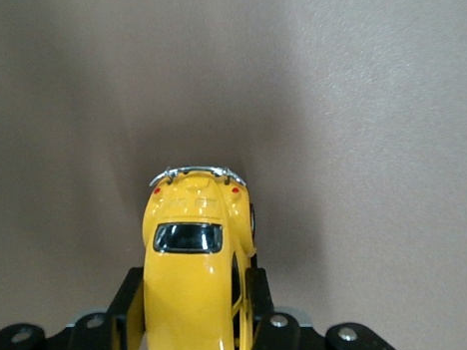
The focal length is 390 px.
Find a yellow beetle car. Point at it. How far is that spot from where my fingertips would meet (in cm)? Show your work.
Where the fingertips would meet: pixel (196, 289), depth: about 16.4 cm
Yellow beetle car: pixel (199, 225), depth: about 14.4 cm
Ahead = object depth - fingertip depth = 14.4 - 16.4 = -2.0 cm
Right of the fingertips: about 0.2 cm
Down from the fingertips: about -3.1 cm
Total distance = sqrt(ahead^2 + right^2 + down^2) = sqrt((-2.0)^2 + 0.2^2 + (-3.1)^2) = 3.7 cm
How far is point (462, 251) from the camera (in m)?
0.168
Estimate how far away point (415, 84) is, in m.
0.160
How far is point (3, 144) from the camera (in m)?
0.188
